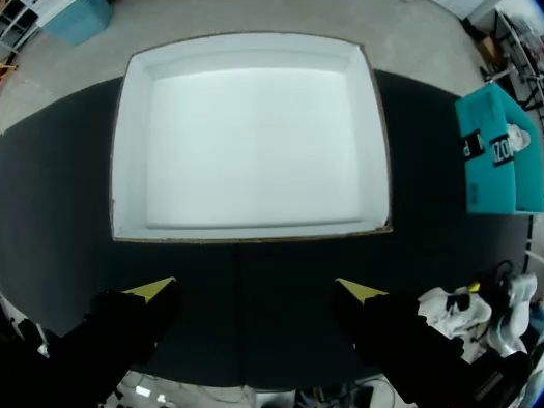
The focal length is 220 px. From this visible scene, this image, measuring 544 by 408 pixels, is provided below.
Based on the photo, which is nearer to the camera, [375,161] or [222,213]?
[375,161]

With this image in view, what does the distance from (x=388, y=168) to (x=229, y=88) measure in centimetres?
28.7

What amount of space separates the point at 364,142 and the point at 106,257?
0.518m

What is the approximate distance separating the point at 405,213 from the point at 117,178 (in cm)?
48.8

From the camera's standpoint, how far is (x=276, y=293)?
1.160 ft

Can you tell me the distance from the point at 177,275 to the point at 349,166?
35.3cm

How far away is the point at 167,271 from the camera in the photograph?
13.45 inches

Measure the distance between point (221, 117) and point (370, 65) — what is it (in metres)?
0.258

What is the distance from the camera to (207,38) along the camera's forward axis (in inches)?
9.63

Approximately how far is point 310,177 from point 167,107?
11.13 inches

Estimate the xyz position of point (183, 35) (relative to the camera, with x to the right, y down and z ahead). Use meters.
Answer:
(-0.183, -0.363, 0.339)

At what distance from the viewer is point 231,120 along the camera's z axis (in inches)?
13.49

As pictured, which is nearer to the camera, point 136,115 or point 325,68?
point 136,115

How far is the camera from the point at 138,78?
26.9cm

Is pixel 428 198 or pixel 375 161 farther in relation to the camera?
pixel 428 198

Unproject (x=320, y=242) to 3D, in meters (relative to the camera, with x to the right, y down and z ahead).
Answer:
(0.082, 0.065, 0.357)

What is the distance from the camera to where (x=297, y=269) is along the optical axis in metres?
0.355

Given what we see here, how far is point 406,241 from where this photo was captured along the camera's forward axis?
367mm

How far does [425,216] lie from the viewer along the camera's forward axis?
36.9 centimetres

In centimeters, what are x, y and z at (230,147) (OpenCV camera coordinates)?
(-6.7, -9.2, 34.3)

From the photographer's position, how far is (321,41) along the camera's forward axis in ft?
0.869
